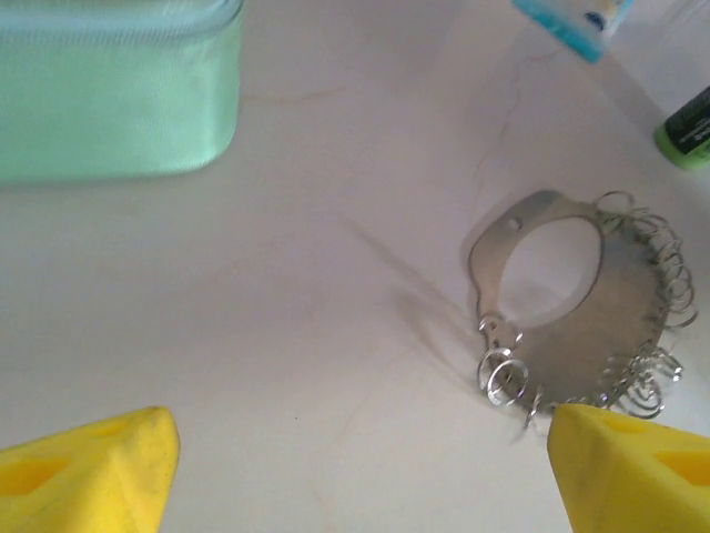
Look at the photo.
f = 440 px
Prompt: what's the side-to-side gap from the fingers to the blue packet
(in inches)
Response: 8.1 inches right

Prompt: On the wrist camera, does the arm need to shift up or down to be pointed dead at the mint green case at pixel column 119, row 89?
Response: Up

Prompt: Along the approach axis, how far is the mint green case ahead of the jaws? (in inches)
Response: Roughly 3.9 inches

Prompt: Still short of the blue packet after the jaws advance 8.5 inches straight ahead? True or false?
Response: True

